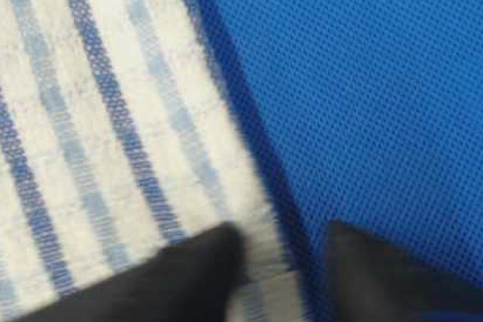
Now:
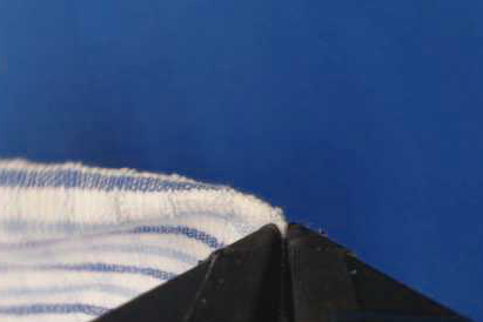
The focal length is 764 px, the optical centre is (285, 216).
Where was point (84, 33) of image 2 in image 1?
out of view
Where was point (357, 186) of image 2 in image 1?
out of view
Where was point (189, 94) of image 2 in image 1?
out of view
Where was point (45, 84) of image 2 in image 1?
out of view
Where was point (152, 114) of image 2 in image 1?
out of view
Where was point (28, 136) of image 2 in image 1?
out of view
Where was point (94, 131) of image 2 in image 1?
out of view
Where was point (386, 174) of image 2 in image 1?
out of view
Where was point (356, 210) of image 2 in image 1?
out of view
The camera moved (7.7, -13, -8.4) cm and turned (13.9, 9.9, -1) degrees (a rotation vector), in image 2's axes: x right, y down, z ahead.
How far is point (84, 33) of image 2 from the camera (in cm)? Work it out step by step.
Match in image 1: out of view, so can't triangulate
Depth by eye ≈ 36.1 cm
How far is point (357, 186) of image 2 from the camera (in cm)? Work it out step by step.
Match in image 1: out of view, so can't triangulate
Depth by eye ≈ 34.1 cm
